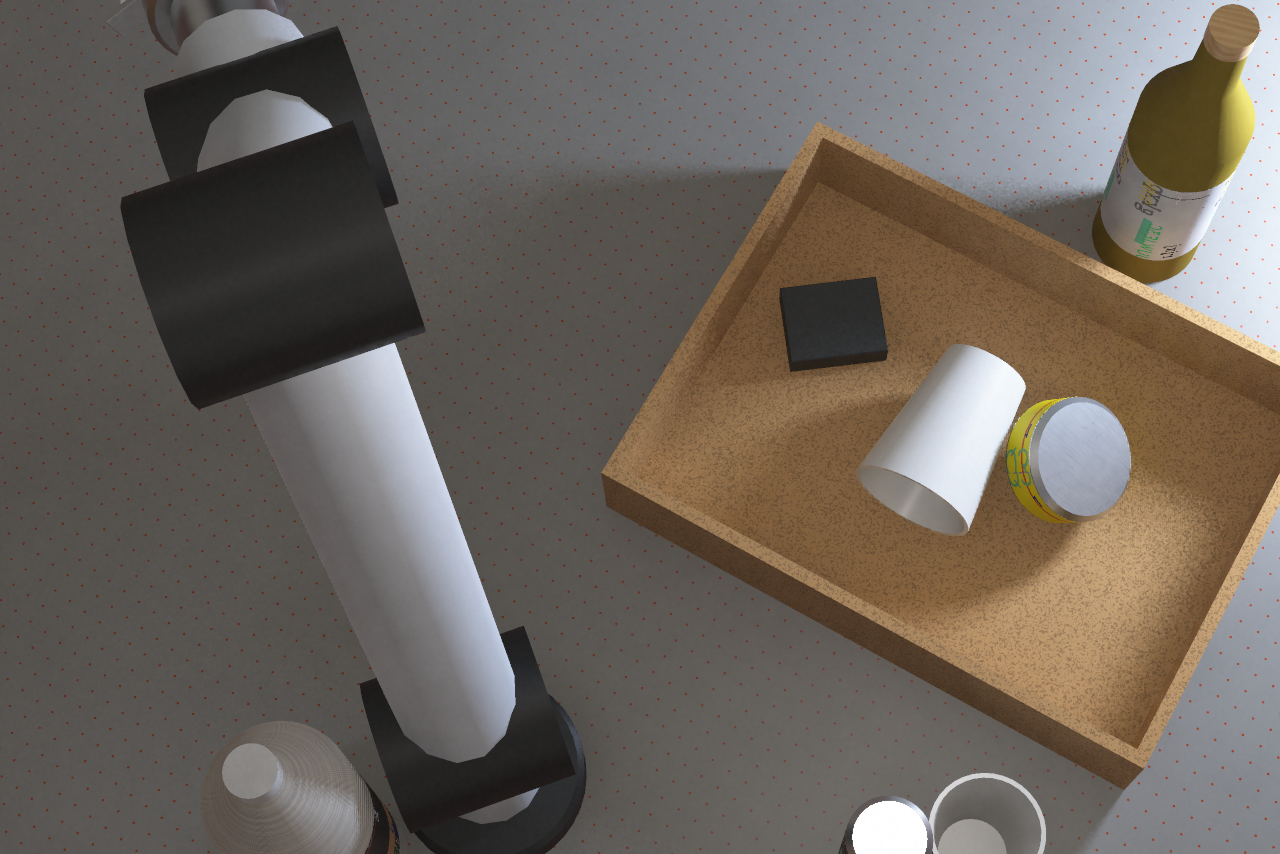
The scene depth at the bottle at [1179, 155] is 1.44 metres.
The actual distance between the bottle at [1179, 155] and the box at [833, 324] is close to 0.28 metres.
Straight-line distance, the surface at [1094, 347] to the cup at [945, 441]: 0.17 metres.
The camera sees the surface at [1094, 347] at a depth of 1.60 metres.
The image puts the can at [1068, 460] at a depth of 1.51 metres.
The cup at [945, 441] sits 1.49 metres from the camera.
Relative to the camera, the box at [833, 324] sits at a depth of 1.59 metres.
